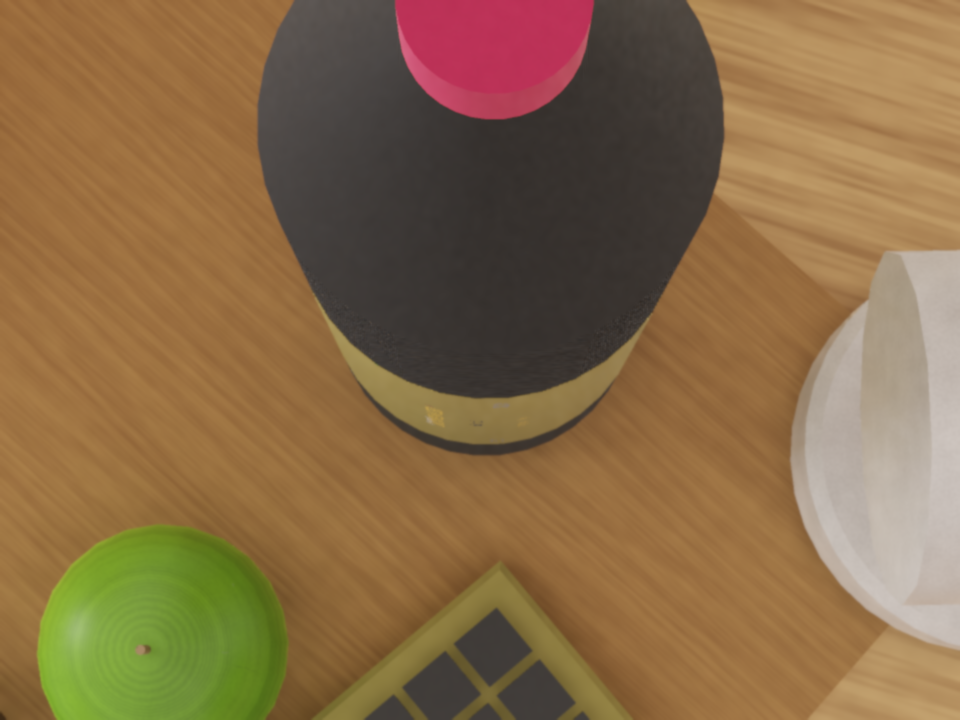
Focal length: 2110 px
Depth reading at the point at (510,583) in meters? 0.604
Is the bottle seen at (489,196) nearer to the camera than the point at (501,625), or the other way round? bottle seen at (489,196)
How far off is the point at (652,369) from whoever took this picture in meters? 0.626
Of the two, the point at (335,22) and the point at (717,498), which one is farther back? point at (717,498)
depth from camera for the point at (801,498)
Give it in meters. 0.608
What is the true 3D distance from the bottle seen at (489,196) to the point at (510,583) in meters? 0.265
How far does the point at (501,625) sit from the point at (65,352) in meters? 0.153
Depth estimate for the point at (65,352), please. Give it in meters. 0.626
